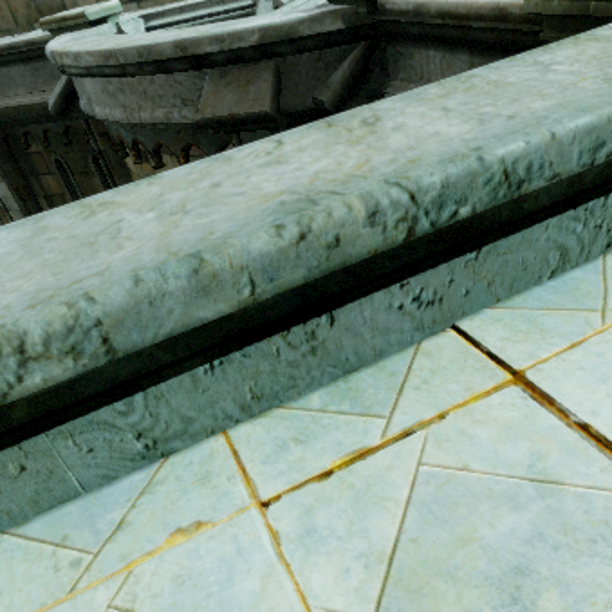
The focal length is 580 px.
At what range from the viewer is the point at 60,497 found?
1.62m

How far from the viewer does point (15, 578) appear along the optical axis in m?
1.44

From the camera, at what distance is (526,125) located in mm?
1686

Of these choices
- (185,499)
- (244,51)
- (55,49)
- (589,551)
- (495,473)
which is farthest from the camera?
(55,49)

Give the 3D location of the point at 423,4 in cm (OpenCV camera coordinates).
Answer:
(95, -234, 485)

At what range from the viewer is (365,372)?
5.97 feet

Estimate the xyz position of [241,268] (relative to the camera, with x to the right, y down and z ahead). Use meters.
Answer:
(-0.15, -0.08, 1.43)

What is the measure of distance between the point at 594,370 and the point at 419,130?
90 cm

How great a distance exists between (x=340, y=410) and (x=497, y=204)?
2.44ft

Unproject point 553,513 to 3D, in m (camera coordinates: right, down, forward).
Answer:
(0.57, 0.48, 1.24)

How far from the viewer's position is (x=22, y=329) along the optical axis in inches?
52.1

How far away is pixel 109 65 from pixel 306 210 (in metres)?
6.50

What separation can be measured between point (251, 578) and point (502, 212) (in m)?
1.26

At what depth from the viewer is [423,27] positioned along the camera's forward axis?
16.6 ft

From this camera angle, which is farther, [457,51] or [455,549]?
[457,51]

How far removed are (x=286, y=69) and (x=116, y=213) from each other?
485 centimetres

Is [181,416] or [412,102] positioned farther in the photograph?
[412,102]

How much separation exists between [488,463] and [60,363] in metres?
1.06

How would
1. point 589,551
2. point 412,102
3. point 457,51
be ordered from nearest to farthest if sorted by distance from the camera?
point 589,551
point 412,102
point 457,51

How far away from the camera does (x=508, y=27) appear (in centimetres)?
402

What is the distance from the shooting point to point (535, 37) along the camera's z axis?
3.90m

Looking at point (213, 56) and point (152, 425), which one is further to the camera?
point (213, 56)

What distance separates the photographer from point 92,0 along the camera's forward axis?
14.2 metres
